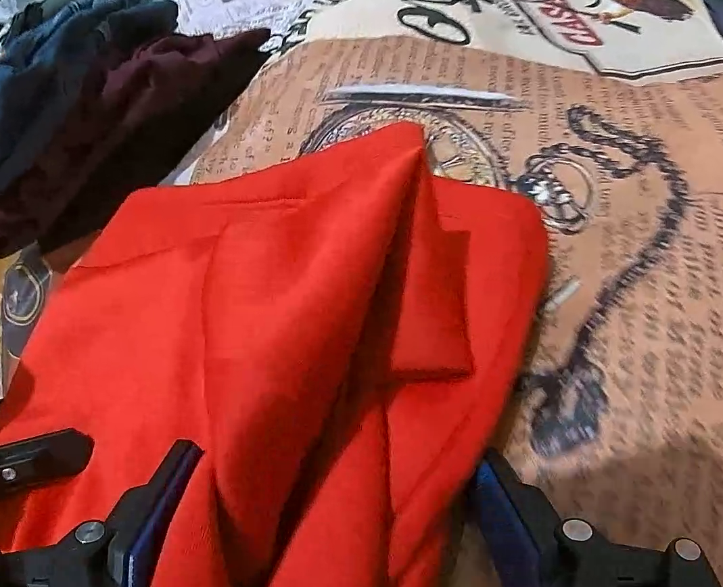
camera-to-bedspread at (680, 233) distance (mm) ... 122
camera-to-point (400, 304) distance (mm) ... 111
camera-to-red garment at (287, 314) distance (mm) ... 96
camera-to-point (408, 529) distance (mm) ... 86
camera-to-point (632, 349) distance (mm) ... 106
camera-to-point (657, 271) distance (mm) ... 118
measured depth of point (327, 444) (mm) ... 98
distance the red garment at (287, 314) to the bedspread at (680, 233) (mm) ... 142
